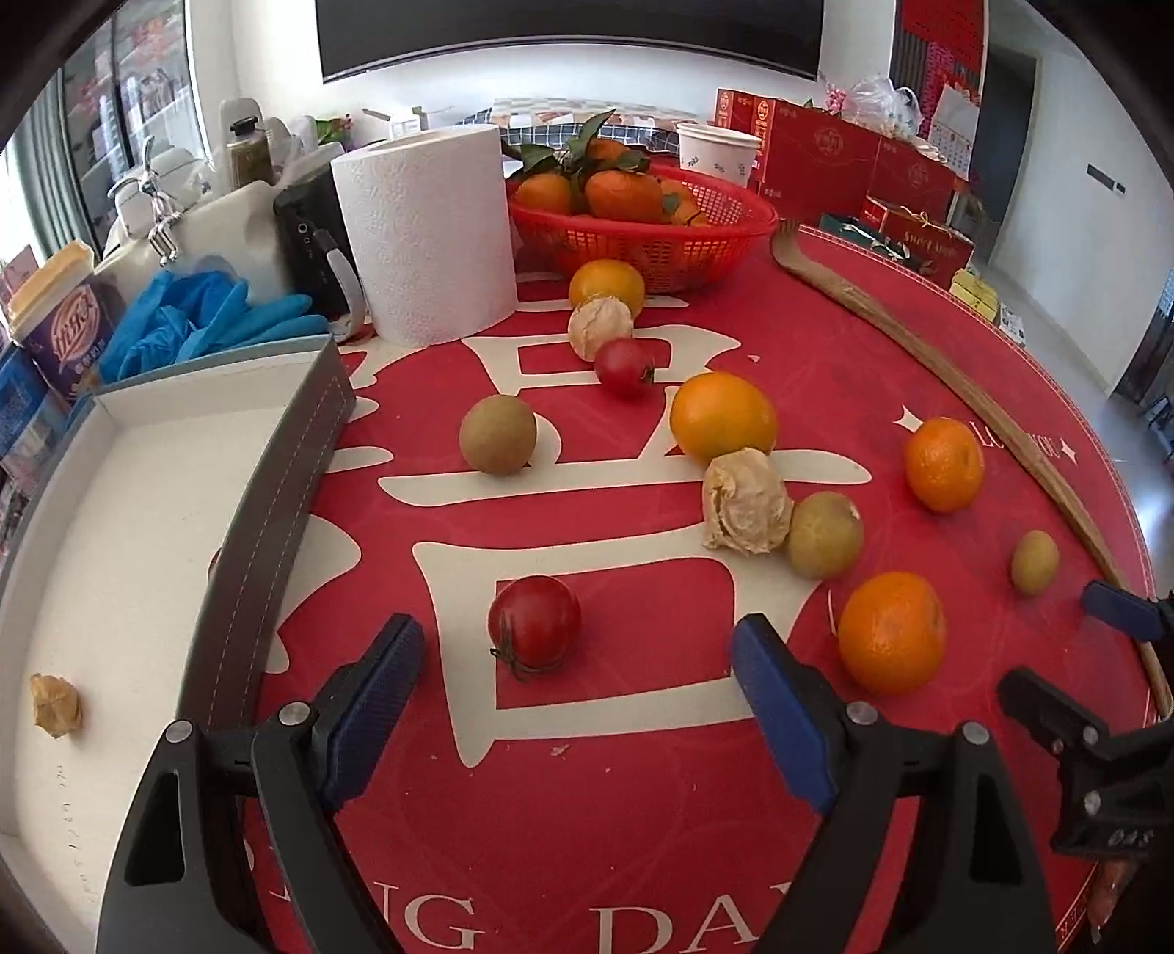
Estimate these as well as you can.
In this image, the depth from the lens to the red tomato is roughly 102 mm.
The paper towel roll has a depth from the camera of 159 mm.
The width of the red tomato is 23 mm.
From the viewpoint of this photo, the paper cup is 260 mm away.
